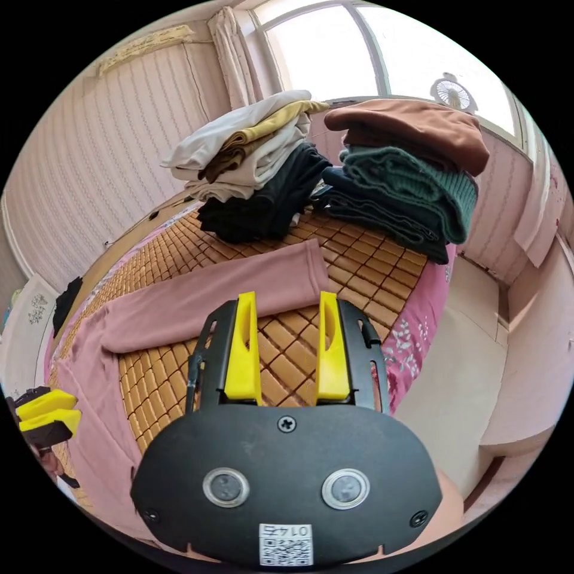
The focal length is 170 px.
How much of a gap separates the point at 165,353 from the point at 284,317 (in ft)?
0.699

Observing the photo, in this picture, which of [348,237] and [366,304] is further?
[348,237]

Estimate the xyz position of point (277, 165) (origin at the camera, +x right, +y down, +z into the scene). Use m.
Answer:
(-0.026, -0.284, 0.314)

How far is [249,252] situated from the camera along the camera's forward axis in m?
0.353

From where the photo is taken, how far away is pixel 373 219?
0.953 feet

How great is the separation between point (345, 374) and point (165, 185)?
84.04 inches

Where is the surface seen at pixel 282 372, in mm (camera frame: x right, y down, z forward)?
(-8, 95, 188)

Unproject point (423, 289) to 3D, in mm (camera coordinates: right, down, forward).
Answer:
(216, -5, 219)

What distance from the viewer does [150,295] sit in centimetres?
33.1

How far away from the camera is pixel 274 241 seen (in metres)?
0.358

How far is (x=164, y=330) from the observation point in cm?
24.3

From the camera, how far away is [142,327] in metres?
0.263

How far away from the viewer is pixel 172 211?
870 millimetres

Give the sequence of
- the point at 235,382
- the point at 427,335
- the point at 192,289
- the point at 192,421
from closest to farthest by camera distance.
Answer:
the point at 192,421, the point at 235,382, the point at 427,335, the point at 192,289

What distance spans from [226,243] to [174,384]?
1.109 feet

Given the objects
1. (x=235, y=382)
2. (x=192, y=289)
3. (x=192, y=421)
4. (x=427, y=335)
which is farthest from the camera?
(x=192, y=289)

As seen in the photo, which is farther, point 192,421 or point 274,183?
point 274,183

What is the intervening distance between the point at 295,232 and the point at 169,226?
70.7 centimetres

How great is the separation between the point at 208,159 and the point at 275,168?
0.147 m

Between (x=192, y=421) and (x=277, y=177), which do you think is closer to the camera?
(x=192, y=421)

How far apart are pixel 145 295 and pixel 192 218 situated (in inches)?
17.53

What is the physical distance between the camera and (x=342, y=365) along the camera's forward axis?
0.223ft

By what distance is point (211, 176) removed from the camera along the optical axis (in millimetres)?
262
